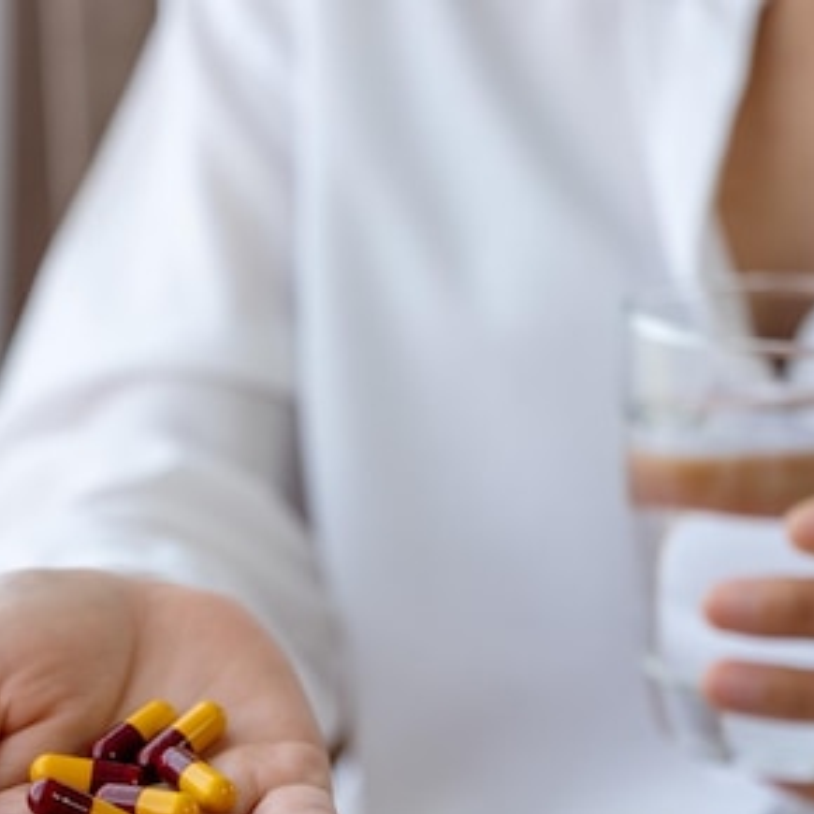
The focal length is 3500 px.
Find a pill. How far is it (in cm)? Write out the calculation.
Location: (85, 770)
Edge pixels: (32, 767), (144, 776)
Size in pixels = √((144 - 32)² + (776 - 767)²) = 112 px
Actual size ≈ 2.0 cm
Distance = focal length × actual size / size in pixels = 3500 × 2.0 / 112 = 62.5 cm
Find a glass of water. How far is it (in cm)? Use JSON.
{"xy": [762, 456], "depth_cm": 69.2}
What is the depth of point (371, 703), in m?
0.784
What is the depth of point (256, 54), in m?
0.824
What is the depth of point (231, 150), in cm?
82.7
